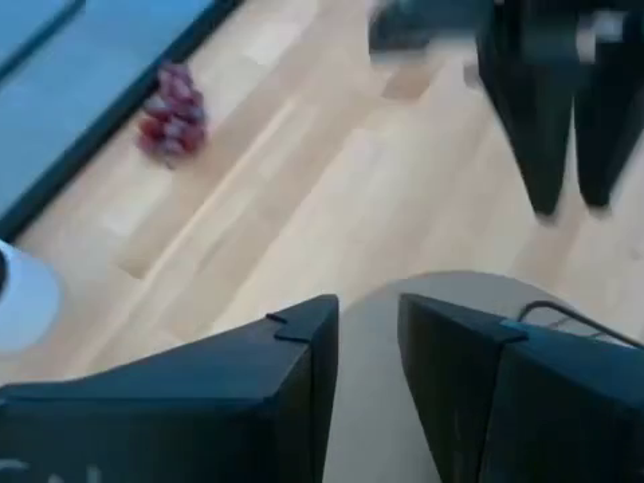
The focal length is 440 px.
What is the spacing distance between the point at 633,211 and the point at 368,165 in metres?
0.32

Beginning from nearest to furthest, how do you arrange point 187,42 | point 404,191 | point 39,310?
point 39,310
point 404,191
point 187,42

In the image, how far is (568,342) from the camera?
0.06m

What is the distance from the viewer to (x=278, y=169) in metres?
0.51

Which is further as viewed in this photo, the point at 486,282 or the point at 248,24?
the point at 248,24

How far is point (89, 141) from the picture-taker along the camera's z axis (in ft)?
1.66

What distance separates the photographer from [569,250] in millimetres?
481

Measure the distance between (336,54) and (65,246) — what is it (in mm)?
406

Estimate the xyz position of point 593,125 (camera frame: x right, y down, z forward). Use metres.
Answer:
(0.133, -0.057, 0.211)

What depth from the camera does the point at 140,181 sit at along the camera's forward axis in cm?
50.2

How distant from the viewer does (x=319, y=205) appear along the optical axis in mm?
494

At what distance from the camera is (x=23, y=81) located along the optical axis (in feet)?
1.82

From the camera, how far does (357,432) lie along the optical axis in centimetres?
40.4

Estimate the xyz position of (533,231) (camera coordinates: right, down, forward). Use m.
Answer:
(0.239, -0.011, 0.488)

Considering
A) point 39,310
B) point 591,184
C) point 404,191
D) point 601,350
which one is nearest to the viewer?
point 601,350

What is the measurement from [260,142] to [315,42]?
0.17 m

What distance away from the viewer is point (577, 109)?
218 millimetres

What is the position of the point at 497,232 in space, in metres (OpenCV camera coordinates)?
(0.197, -0.010, 0.486)

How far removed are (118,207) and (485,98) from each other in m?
0.47

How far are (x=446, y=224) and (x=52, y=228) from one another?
17.19 inches

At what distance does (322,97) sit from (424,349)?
50.6 cm

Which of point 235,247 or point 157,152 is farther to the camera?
point 157,152

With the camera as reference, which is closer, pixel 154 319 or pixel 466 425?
pixel 466 425
